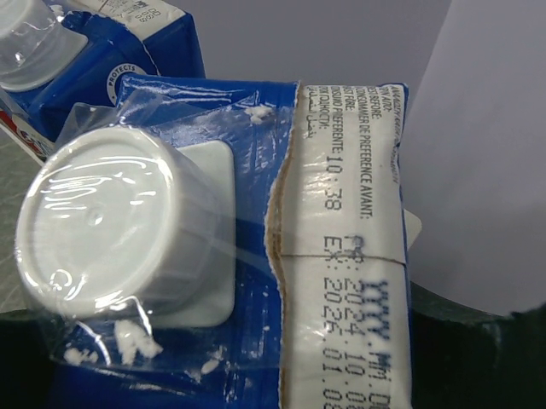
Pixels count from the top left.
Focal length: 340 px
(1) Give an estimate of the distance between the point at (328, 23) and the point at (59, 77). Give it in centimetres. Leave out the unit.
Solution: 48.5
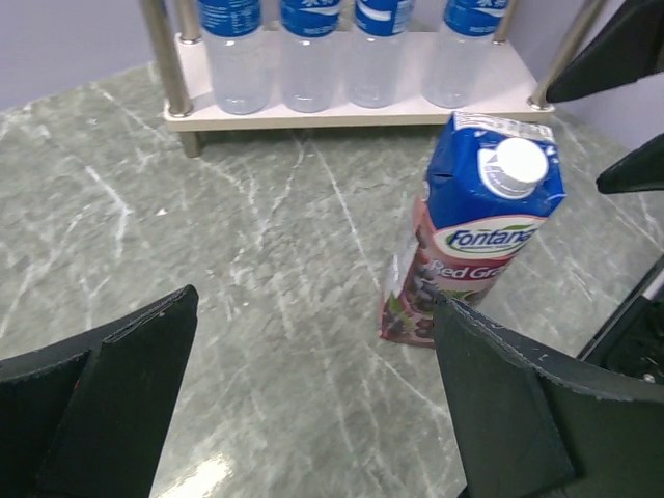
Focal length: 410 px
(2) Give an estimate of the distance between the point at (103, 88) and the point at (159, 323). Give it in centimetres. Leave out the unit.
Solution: 61.3
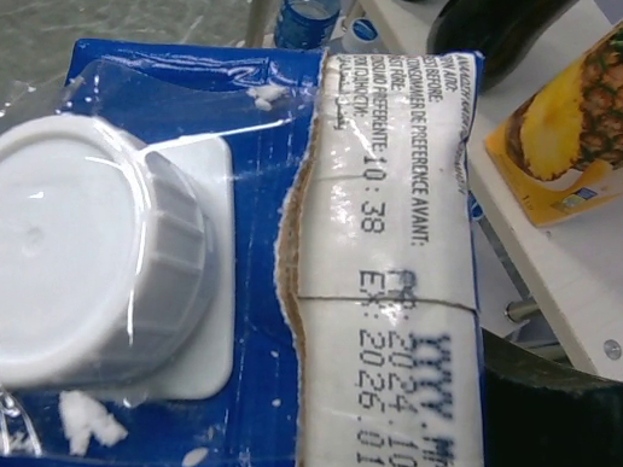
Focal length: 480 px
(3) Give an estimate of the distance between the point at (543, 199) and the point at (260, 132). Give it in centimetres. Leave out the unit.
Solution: 26.4
